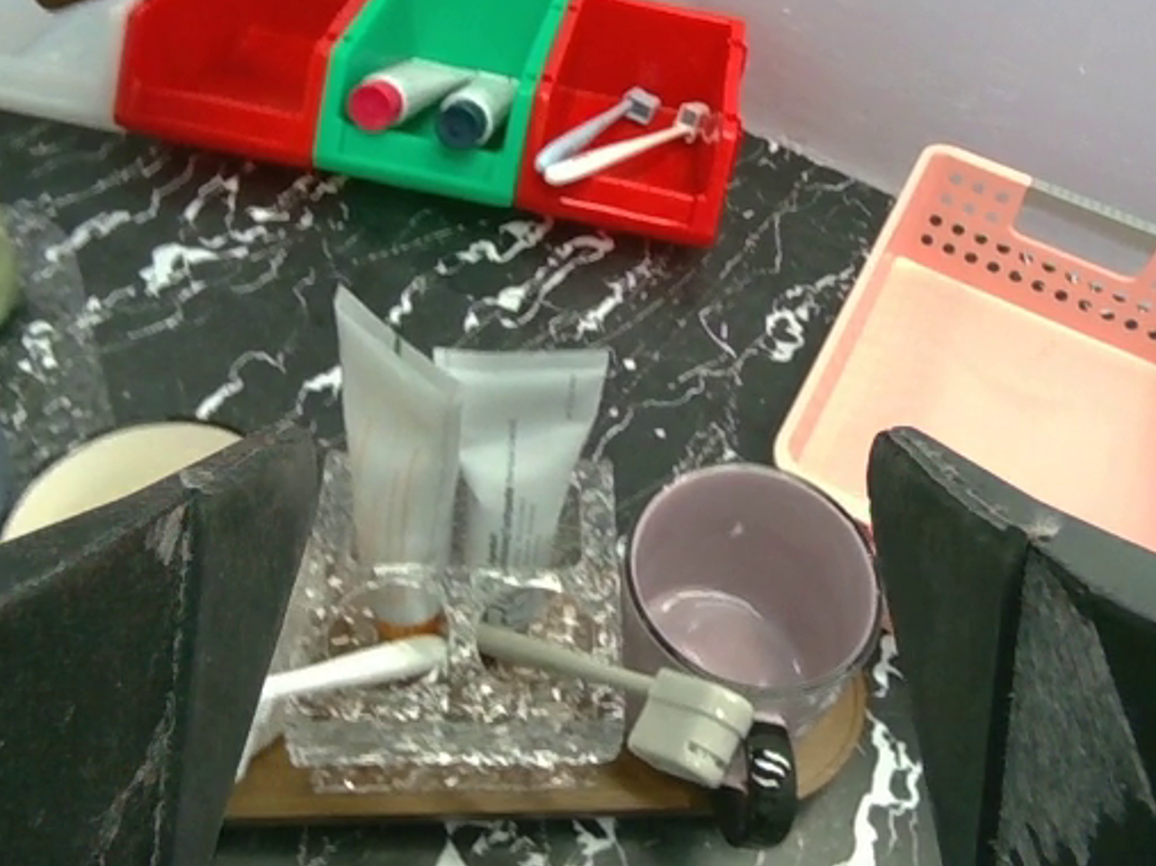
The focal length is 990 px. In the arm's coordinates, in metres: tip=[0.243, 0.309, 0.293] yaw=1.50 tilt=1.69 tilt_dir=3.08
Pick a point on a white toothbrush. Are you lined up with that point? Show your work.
White toothbrush: at (356, 671)
Spot straight below the gripper: below the picture
Error right in the picture ≈ -0.052 m
Error up in the picture ≈ 0.040 m
Picture right, in the arm's axes = (cos(yaw), sin(yaw)) = (cos(1.50), sin(1.50)) = (0.071, 0.997)
Picture up, in the arm's axes = (-sin(yaw), cos(yaw)) = (-0.997, 0.071)
Move = error right × picture right + error up × picture up = -0.052 × (0.071, 0.997) + 0.040 × (-0.997, 0.071) = (-0.044, -0.049) m
New position = tip + move = (0.243, 0.309) + (-0.044, -0.049) = (0.199, 0.260) m
Distance to move = √((-0.044)² + (-0.049)²) = 0.066 m
Lined up (within 0.02 m)? 0.066 ≥ 0.02, so no
